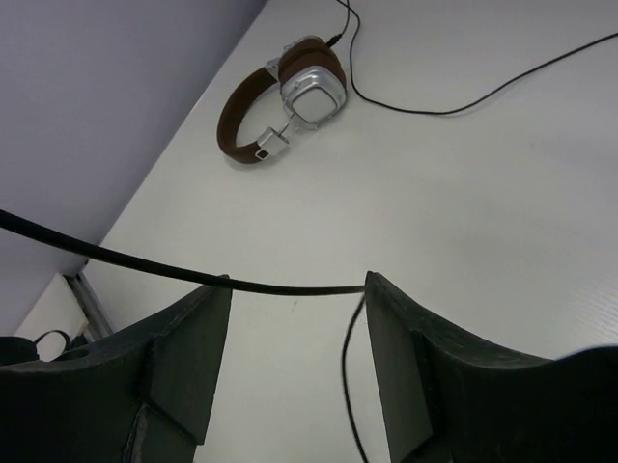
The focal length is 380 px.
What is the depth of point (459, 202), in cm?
33.8
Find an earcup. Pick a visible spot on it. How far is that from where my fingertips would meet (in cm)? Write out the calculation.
Where the fingertips would meet: pixel (297, 283), depth ≈ 14.9 cm
Earcup: pixel (310, 52), depth ≈ 43.7 cm
Ahead = object depth − fingertip depth = 43.7 − 14.9 = 28.8 cm
Right of the fingertips ≈ 0.5 cm
Down from the fingertips ≈ -22.9 cm
Distance = √(ahead² + right² + down²) = √(28.8² + 0.5² + (-22.9)²) = 36.8 cm
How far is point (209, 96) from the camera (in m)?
0.665
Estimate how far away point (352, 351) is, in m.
0.335
